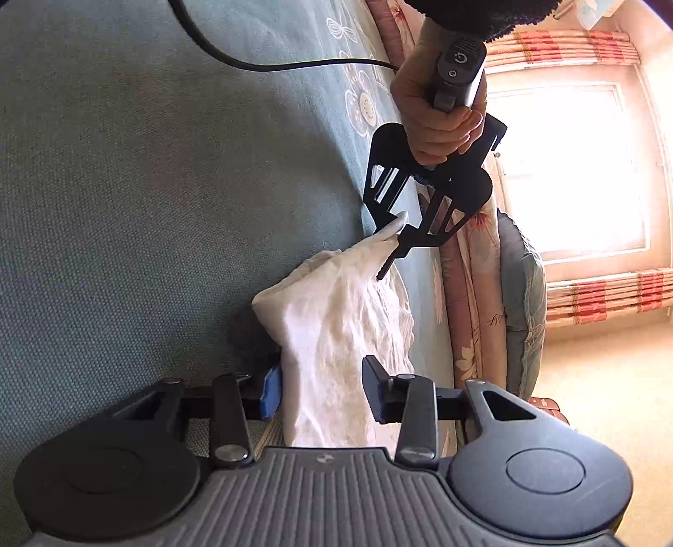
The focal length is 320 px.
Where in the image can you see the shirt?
(335, 336)

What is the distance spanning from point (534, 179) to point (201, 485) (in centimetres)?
274.5

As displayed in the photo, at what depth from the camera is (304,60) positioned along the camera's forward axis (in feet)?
0.777

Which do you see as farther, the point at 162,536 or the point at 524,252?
the point at 524,252

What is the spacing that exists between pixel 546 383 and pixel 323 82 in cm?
228.9

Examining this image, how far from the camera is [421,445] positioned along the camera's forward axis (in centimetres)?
5.8

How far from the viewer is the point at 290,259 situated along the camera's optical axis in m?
0.180

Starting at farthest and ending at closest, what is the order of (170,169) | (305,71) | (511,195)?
(511,195), (305,71), (170,169)

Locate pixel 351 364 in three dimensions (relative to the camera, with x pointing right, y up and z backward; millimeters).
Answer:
(10, -59, -202)

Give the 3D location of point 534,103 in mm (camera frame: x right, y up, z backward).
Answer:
(1602, 1387, -1905)

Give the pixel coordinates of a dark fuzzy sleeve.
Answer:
(471, 14)

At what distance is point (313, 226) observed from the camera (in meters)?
0.210

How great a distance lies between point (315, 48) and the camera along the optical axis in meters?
0.264

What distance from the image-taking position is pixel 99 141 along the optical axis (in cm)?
7.9

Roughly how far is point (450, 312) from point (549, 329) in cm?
188.2

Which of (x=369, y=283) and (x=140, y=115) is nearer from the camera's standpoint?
(x=140, y=115)

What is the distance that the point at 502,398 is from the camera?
7.5cm

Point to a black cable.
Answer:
[268,67]

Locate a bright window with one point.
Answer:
[568,166]

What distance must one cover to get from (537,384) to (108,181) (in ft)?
7.798

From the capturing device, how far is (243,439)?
0.059m
